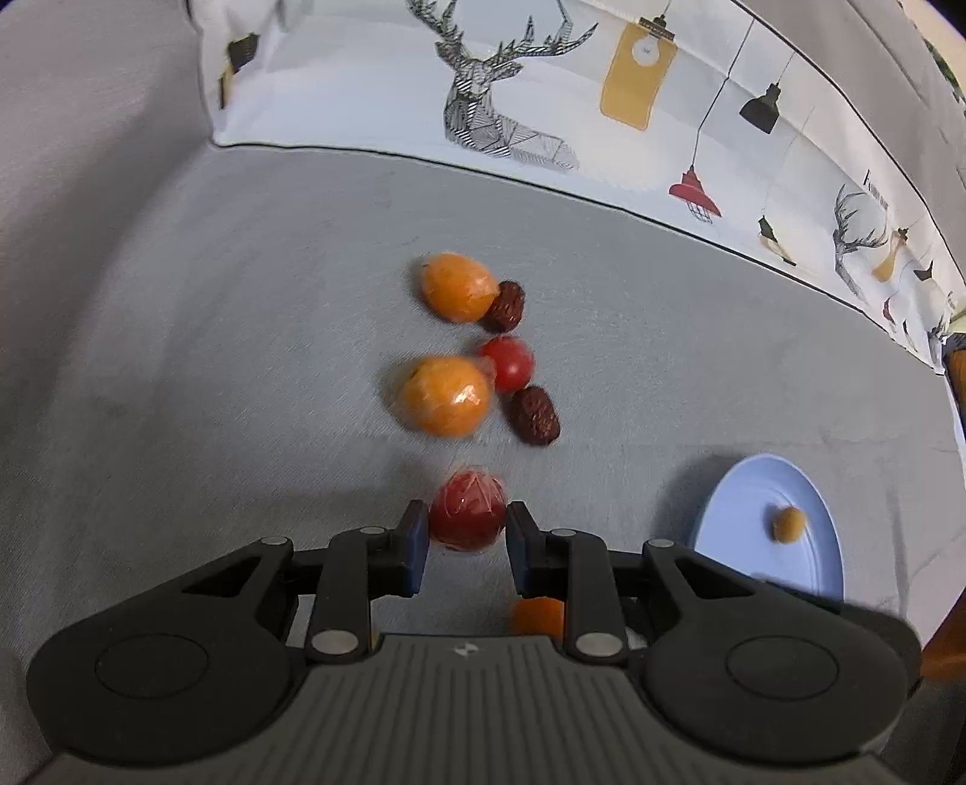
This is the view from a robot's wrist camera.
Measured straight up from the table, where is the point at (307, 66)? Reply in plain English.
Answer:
The point at (307, 66) is 0.8 inches above the table.
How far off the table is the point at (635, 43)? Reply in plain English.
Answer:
The point at (635, 43) is 4.2 inches above the table.
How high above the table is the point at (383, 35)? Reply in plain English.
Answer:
Relative to the table, the height of the point at (383, 35) is 1.9 inches.
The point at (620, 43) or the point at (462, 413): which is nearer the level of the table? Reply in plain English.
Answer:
The one that's lower is the point at (462, 413).
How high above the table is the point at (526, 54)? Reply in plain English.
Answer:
The point at (526, 54) is 2.2 inches above the table.
